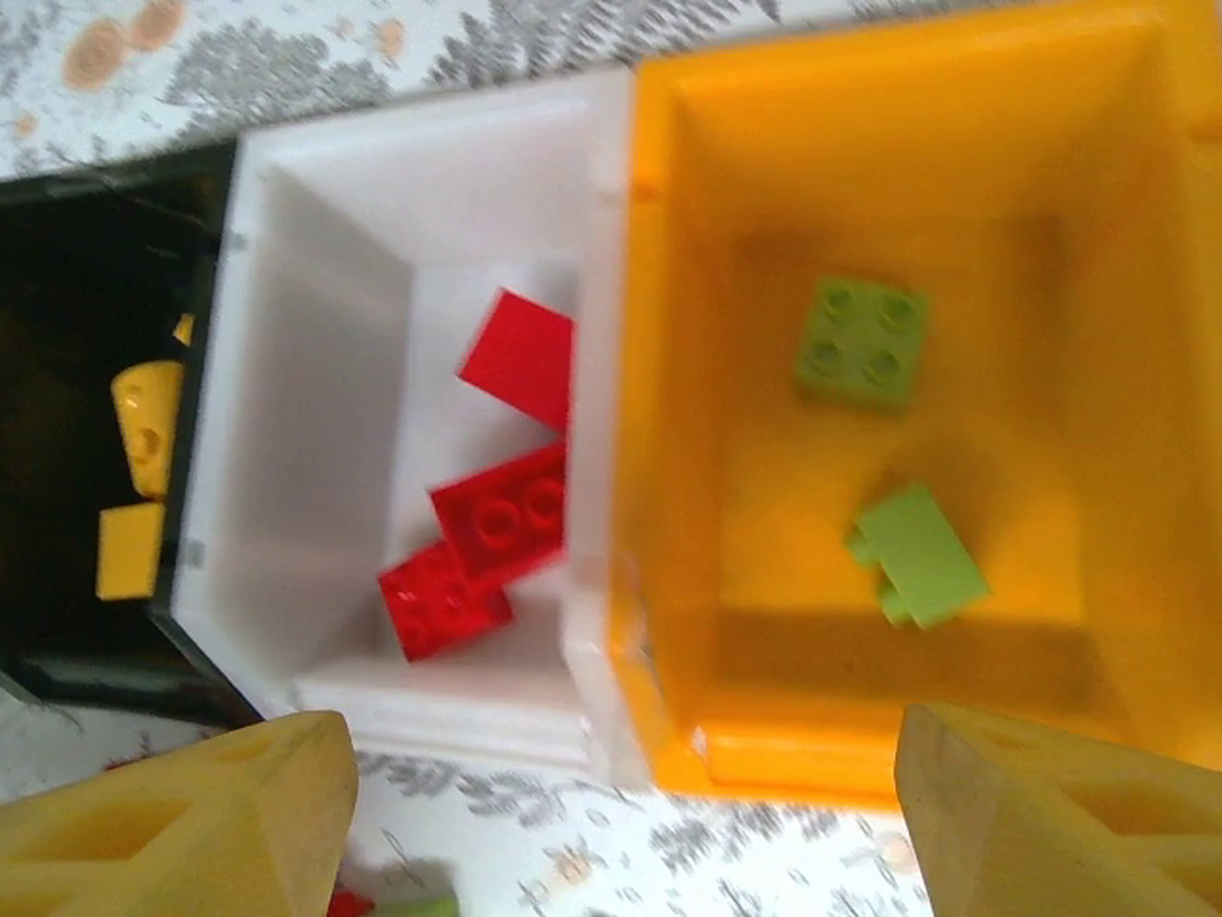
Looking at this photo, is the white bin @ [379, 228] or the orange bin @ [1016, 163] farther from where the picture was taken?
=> The white bin
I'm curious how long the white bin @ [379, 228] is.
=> 18.2 cm
